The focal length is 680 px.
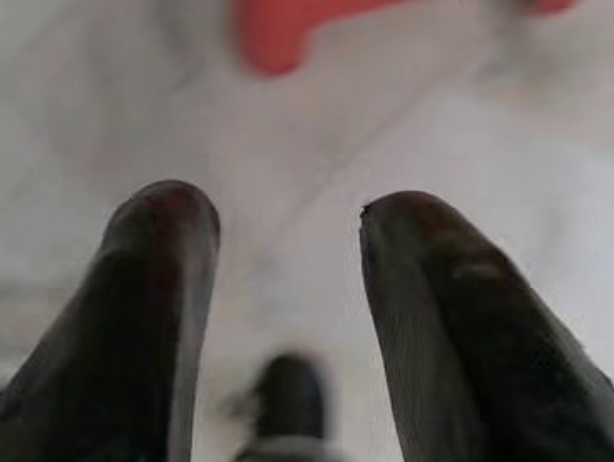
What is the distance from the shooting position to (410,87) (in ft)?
2.15

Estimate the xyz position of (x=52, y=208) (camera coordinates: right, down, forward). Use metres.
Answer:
(-0.255, -0.023, 0.659)

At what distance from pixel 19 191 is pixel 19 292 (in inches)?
3.94

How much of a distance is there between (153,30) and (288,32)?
210 millimetres

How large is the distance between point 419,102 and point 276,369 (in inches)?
11.36

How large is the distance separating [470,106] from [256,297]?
276 mm

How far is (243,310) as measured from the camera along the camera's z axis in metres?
0.66

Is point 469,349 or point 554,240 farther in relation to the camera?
point 554,240

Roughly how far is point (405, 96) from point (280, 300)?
23.1cm

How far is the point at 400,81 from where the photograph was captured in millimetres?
657

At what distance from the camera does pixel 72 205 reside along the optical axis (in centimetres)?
65.8

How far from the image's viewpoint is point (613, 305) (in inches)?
25.75

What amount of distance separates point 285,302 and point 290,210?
0.289 feet

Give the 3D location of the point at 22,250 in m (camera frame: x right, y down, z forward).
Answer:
(-0.285, 0.019, 0.660)

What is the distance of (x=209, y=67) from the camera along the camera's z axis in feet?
2.19

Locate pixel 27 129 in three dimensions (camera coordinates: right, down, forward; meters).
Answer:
(-0.290, -0.104, 0.674)

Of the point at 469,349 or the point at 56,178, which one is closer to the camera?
the point at 469,349

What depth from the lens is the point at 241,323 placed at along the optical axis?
65.6cm

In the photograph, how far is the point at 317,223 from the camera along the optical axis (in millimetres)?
655

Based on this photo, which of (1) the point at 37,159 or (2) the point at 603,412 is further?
(1) the point at 37,159

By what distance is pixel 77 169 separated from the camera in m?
0.66
